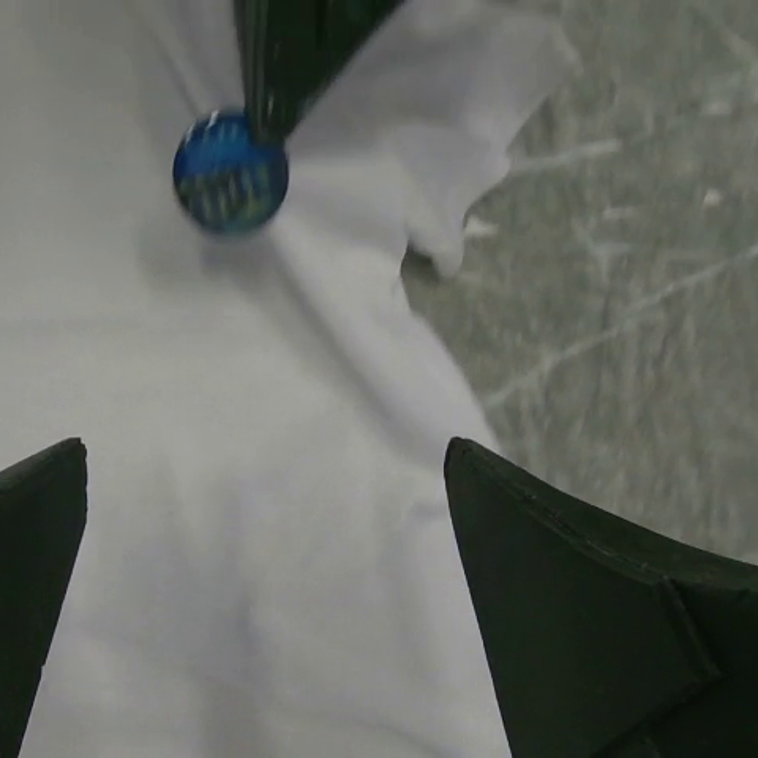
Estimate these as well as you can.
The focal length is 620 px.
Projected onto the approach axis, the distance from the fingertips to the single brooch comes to 0.111 metres.
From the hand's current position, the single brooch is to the left.
